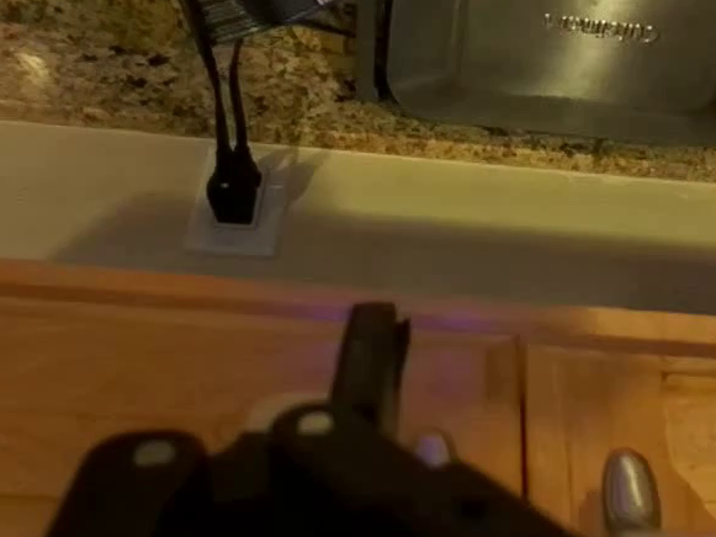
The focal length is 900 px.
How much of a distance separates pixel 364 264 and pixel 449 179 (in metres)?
0.115

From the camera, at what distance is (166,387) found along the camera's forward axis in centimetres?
25.7

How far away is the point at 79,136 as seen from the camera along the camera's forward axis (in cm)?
77.7

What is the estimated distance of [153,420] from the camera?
9.96 inches

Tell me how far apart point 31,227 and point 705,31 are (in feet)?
1.673

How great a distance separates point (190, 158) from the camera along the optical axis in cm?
76.5

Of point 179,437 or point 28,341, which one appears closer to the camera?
point 179,437

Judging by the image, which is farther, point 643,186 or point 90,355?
point 643,186

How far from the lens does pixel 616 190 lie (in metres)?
0.757

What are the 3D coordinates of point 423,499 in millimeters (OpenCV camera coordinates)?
(7, 24, 93)

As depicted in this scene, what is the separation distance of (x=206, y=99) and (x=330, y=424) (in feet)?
2.285

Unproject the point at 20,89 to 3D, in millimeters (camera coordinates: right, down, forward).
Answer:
(-275, -148, 790)

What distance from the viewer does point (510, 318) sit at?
0.277 metres

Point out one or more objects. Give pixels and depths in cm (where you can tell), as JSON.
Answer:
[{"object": "fridge-side handle", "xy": [632, 494], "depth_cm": 23.2}, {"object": "window-side handle", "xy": [433, 446]}, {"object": "Cuisinart grill", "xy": [595, 8], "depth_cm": 57.8}]

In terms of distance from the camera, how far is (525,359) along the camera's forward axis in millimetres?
268

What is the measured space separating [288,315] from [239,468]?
0.523ft

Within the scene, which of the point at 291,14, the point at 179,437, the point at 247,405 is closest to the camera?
the point at 179,437

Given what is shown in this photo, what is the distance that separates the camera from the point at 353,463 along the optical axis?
10.8cm
